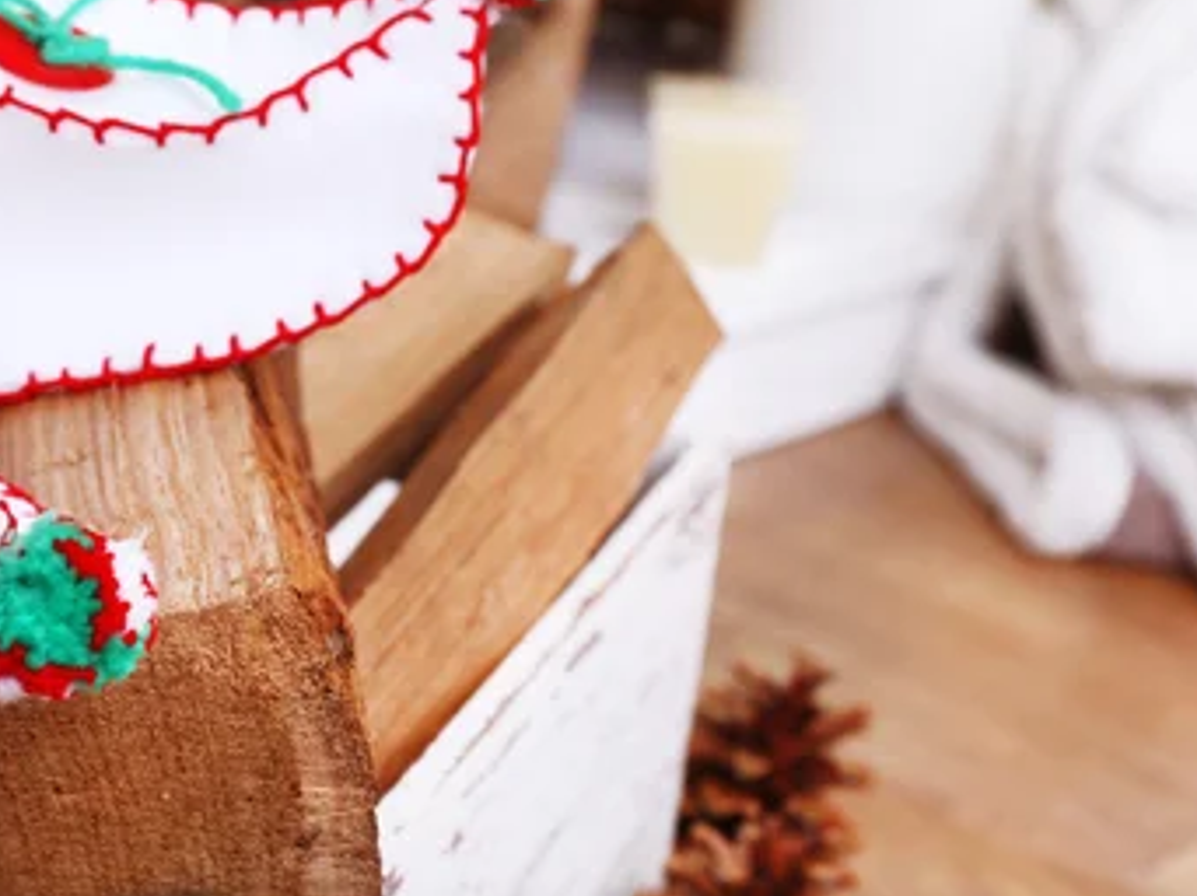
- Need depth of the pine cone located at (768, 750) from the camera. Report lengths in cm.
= 82.7
